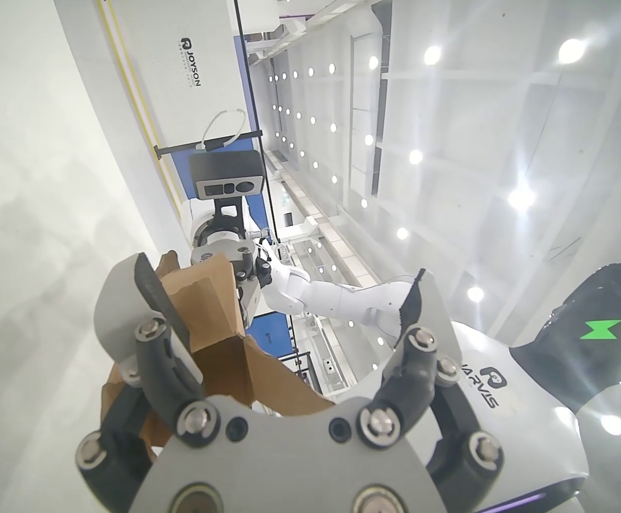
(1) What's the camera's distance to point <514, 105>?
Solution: Approximately 308.3 centimetres.
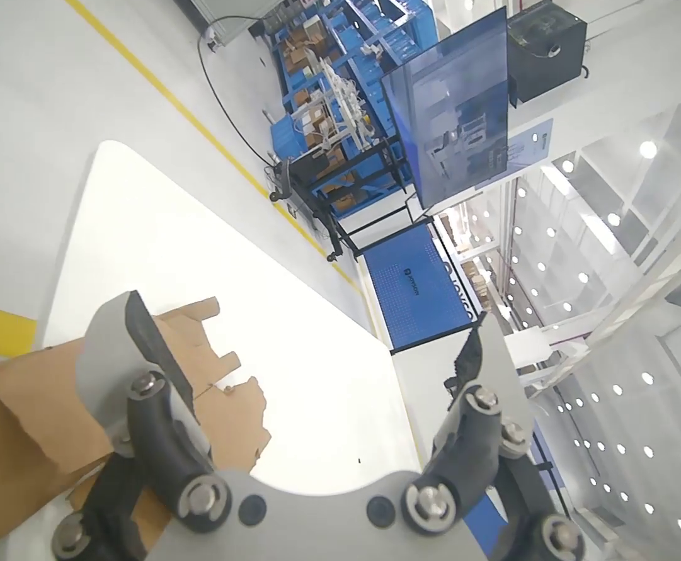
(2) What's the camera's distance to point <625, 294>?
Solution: Approximately 448.5 centimetres.
